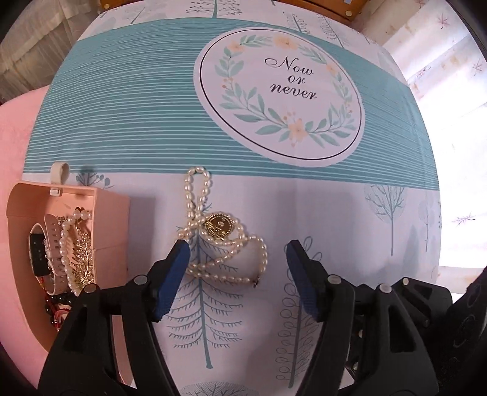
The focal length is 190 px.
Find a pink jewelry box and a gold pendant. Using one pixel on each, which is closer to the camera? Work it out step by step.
Pink jewelry box: at (107, 204), depth: about 9.6 cm
Gold pendant: at (218, 224), depth: about 14.0 cm
Compare the depths: 9.6 < 14.0
Closer: pink jewelry box
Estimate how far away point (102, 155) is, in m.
0.133
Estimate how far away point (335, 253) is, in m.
0.152
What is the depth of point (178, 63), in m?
0.157
